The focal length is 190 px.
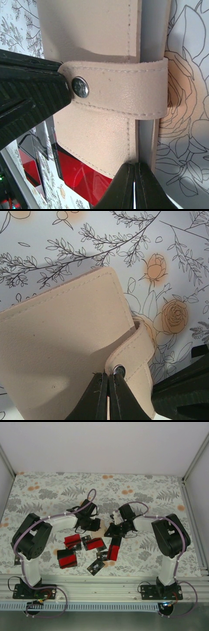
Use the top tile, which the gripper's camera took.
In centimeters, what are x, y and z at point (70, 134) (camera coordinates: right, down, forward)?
(-1.9, 1.8, 11.6)

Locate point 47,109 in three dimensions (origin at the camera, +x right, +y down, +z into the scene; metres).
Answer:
(-0.024, 0.002, 0.086)

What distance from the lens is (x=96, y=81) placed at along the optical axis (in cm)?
7.5

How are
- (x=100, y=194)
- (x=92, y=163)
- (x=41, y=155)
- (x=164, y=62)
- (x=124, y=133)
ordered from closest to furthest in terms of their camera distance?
1. (x=164, y=62)
2. (x=124, y=133)
3. (x=92, y=163)
4. (x=100, y=194)
5. (x=41, y=155)

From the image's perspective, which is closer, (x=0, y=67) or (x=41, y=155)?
(x=0, y=67)

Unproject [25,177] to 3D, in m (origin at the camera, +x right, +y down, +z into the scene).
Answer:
(-0.134, 0.126, 0.343)

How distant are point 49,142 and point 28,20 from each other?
117 millimetres

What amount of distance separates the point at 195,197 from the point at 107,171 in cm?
4.6

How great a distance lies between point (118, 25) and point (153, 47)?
0.015 metres

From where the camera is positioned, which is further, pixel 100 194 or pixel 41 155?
pixel 41 155

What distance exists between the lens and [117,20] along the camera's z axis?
0.219 feet

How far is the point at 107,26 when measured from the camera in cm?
7.1

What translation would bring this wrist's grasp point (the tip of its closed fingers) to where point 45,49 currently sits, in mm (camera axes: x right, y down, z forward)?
(-49, -65, 16)

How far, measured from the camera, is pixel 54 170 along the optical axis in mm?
209

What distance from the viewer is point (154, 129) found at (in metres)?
0.080

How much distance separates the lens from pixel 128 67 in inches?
2.51

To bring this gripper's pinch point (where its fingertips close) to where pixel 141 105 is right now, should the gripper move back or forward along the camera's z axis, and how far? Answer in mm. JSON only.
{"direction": "back", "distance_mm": 28}

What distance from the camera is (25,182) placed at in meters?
0.376

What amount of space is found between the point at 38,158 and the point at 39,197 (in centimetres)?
9.2

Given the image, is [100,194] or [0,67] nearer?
[0,67]

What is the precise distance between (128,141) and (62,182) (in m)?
0.142

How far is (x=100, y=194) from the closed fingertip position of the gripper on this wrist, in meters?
0.059

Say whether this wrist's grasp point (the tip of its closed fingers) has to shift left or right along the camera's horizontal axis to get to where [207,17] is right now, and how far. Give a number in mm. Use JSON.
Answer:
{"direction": "right", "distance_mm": 17}

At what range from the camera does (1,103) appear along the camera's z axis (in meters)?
0.097

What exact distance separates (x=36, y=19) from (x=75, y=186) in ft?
0.482

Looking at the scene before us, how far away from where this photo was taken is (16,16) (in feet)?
0.650

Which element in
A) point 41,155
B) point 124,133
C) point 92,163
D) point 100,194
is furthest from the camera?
point 41,155
